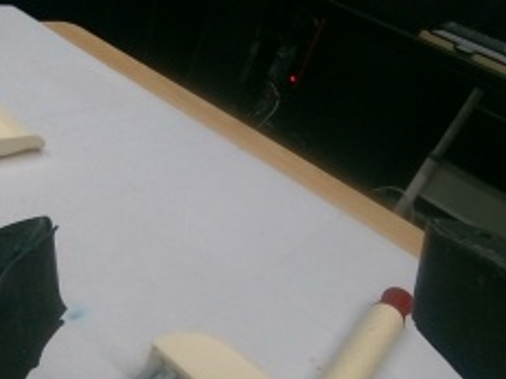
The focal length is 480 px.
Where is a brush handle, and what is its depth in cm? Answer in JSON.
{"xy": [382, 325], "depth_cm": 28.6}
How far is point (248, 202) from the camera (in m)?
0.400
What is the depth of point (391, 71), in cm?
165.4
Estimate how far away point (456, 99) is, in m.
1.478
